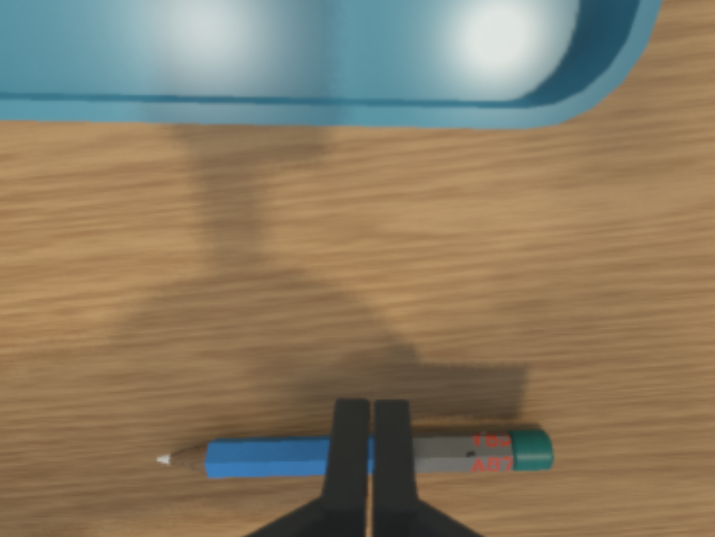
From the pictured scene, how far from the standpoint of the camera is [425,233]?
0.114m

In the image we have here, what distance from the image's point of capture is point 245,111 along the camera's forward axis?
8.4cm

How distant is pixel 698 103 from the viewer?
0.097m

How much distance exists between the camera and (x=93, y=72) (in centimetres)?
10.0

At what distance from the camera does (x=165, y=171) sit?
11.1 centimetres

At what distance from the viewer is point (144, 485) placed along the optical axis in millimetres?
154

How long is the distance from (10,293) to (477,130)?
0.414 ft

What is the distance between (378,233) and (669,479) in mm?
119

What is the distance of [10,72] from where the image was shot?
0.333ft

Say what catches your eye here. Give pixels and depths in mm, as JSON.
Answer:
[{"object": "pencil", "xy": [312, 454], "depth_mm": 134}]

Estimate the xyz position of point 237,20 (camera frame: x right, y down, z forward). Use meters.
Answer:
(-0.024, -0.051, 0.094)

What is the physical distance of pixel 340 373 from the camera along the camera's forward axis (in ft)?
0.434

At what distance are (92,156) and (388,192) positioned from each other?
0.070 meters

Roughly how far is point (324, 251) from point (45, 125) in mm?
69

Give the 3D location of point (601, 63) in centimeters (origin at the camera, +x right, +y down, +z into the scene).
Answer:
(4.4, -3.7, 8.1)
